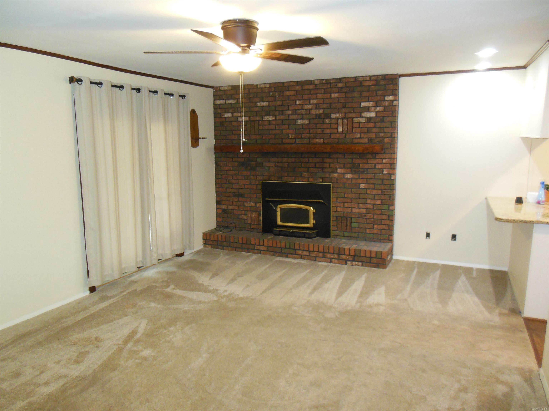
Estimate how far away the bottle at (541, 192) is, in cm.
431.4
